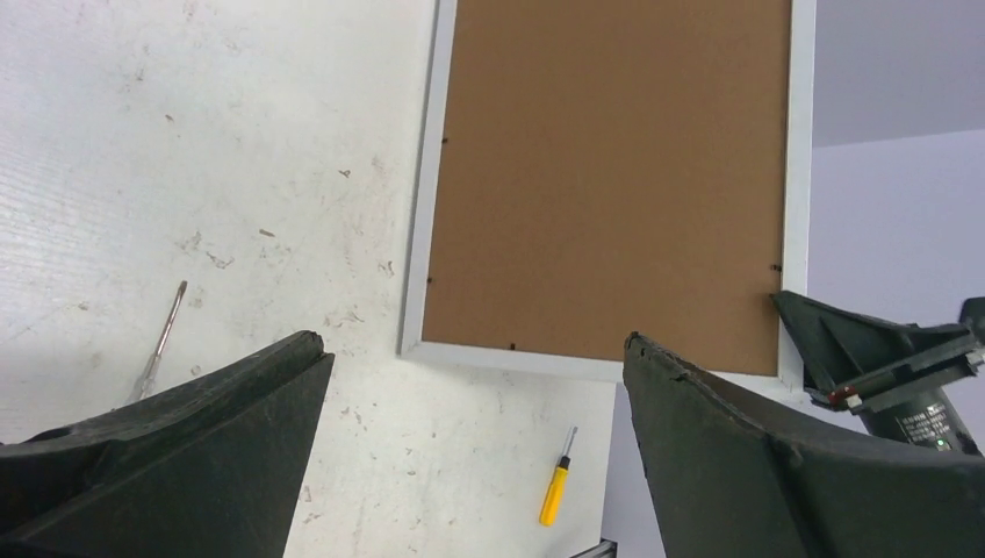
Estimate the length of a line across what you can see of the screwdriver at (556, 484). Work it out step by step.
Physical size ≈ 15.4 cm
Edges: (544, 525), (575, 427)
Apparent size = √((575 − 544)² + (525 − 427)²) = 103 px
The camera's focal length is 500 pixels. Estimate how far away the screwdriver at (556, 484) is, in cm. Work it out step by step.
Distance = focal length × physical size / apparent size = 500 × 15.4 / 103 = 74.8 cm
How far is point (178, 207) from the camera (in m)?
0.33
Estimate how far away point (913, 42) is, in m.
0.60
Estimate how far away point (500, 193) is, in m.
0.48
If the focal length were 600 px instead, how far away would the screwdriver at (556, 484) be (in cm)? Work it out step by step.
Distance = focal length × physical size / apparent size = 600 × 15.4 / 103 = 89.7 cm
